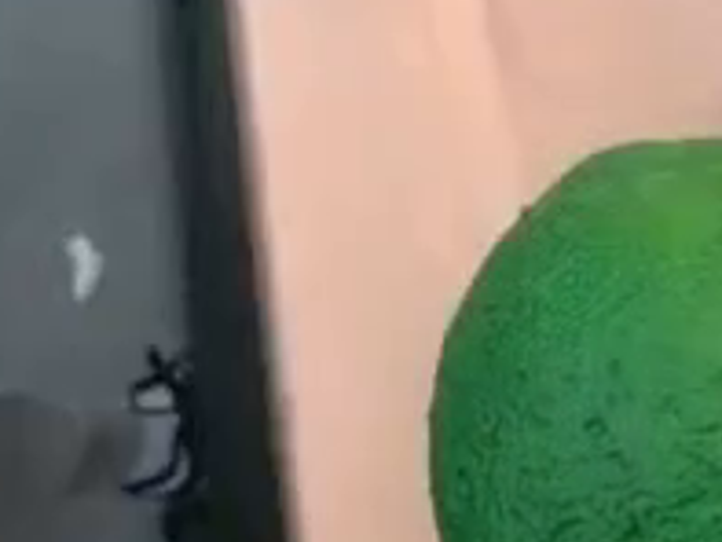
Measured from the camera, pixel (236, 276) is 220 mm away.
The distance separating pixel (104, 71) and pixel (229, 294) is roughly 1411 mm.
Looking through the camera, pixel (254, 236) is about 218 mm away.
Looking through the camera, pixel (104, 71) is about 1584 mm away.
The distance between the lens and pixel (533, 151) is 182 mm.
